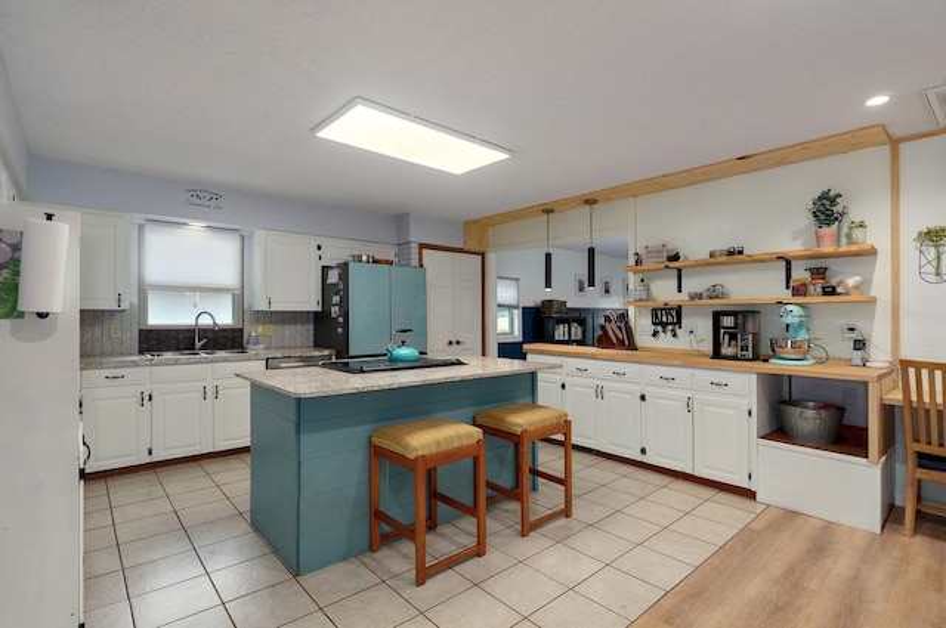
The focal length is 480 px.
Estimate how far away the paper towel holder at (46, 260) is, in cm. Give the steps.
Endpoints: (46, 215), (38, 316)
Actual size ≈ 32.2 cm
Apparent size = √((46 − 38)² + (316 − 215)²) = 101 px
Depth = focal length × actual size ÷ apparent size = 480 × 32.2 ÷ 101 = 153.0 cm
